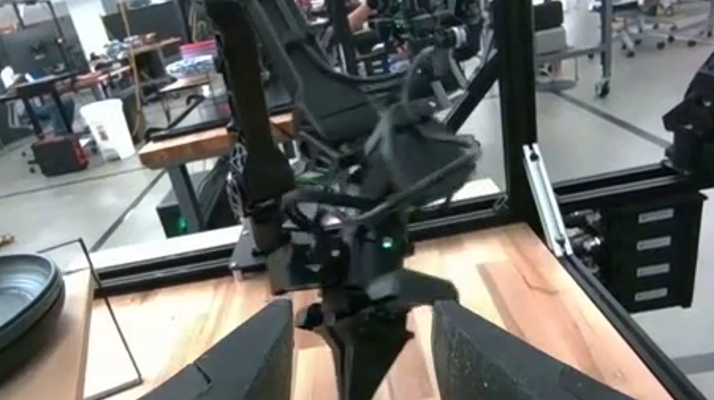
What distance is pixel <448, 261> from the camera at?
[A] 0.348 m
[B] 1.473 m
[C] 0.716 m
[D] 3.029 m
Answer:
C
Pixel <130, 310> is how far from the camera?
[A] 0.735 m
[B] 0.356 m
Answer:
A
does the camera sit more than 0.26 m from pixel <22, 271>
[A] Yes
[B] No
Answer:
A
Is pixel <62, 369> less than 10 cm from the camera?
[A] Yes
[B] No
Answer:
B
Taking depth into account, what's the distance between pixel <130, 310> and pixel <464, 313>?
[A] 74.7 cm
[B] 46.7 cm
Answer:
A
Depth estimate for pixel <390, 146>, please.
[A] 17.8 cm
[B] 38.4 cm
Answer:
B
